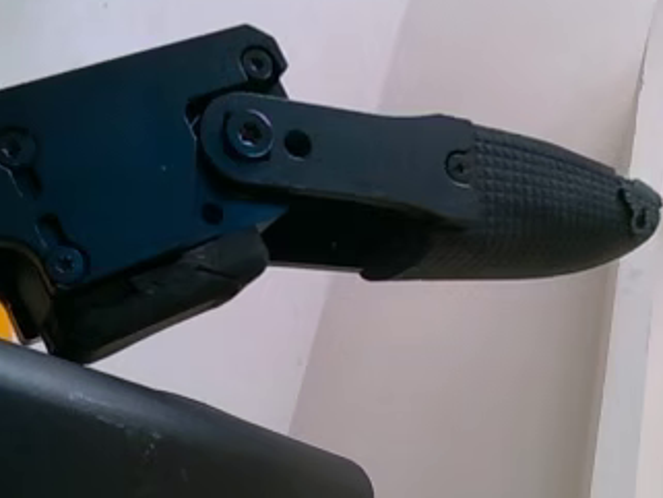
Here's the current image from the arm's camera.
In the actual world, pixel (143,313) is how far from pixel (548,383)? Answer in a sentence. Measured point to point, pixel (143,313) and pixel (548,383) are 780 mm apart.
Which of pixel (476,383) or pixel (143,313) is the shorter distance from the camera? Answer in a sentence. Between pixel (143,313) and pixel (476,383), the nearer to the camera turns out to be pixel (143,313).
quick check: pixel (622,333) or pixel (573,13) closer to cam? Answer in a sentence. Of pixel (622,333) and pixel (573,13), the shallower in depth is pixel (622,333).
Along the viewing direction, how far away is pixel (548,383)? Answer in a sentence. From the lens, pixel (548,383) is about 819 mm away.
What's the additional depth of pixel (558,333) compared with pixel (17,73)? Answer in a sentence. Taking pixel (17,73) as the reference, pixel (558,333) is farther away by 536 mm.
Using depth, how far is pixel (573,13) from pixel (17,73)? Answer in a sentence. The actual distance between pixel (573,13) and pixel (17,73) is close to 887 mm.
